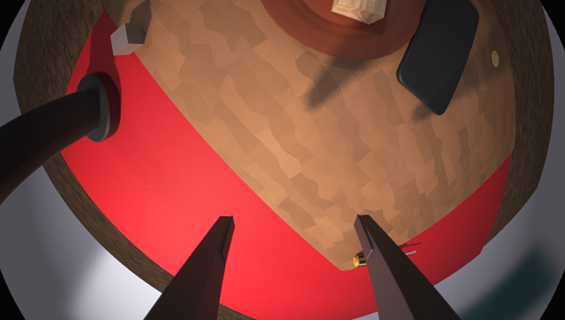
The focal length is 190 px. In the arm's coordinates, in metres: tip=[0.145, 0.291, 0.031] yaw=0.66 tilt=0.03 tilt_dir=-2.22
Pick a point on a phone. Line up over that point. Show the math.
Phone: pixel (438, 52)
Going straight down, the gripper lands at: (294, 170)
Offset right in the picture: about 0.137 m
Offset up in the picture: about 0.136 m
Picture right, in the arm's axes = (cos(yaw), sin(yaw)) = (cos(0.66), sin(0.66)) = (0.790, 0.613)
Picture up, in the arm's axes = (-sin(yaw), cos(yaw)) = (-0.613, 0.790)
Move = offset right * picture right + offset up * picture up = 0.137 * (0.790, 0.613) + 0.136 * (-0.613, 0.790) = (0.025, 0.191) m
New position = tip + move = (0.145, 0.291) + (0.025, 0.191) = (0.170, 0.482) m
Length of the move = sqrt(0.025^2 + 0.191^2) = 0.193 m
Lined up before the move (within 0.02 m)? 0.193 >= 0.02, so no
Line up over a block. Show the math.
Block: pixel (126, 39)
Going straight down, the gripper lands at: (294, 170)
Offset right in the picture: about -0.153 m
Offset up in the picture: about 0.143 m
Picture right, in the arm's axes = (cos(yaw), sin(yaw)) = (cos(0.66), sin(0.66)) = (0.790, 0.613)
Picture up, in the arm's axes = (-sin(yaw), cos(yaw)) = (-0.613, 0.790)
Move = offset right * picture right + offset up * picture up = -0.153 * (0.790, 0.613) + 0.143 * (-0.613, 0.790) = (-0.209, 0.019) m
New position = tip + move = (0.145, 0.291) + (-0.209, 0.019) = (-0.064, 0.310) m
Length of the move = sqrt((-0.209)^2 + 0.019^2) = 0.210 m
Lined up before the move (within 0.02 m)? 0.210 >= 0.02, so no
